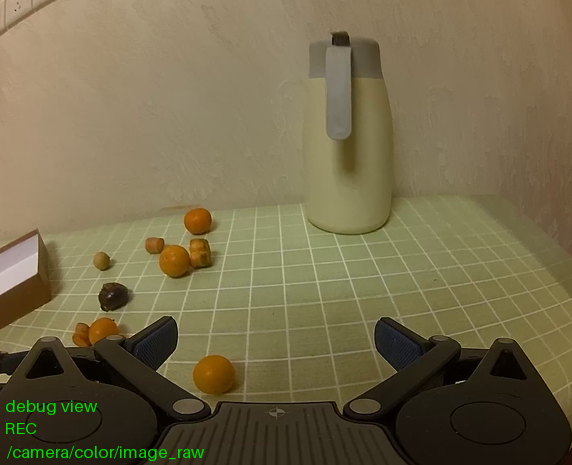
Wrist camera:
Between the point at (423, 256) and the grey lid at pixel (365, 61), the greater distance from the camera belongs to the point at (423, 256).
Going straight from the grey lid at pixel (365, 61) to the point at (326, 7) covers 16 centimeters.
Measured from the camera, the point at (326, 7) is 36 centimeters away.
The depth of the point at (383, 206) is 39 centimeters.
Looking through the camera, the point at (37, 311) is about 29 centimeters away.
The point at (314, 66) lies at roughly 33 centimeters from the camera.
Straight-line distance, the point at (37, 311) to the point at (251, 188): 39 centimeters.
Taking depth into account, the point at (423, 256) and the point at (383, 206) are 9 centimeters apart.
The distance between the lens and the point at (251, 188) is 51 centimeters.
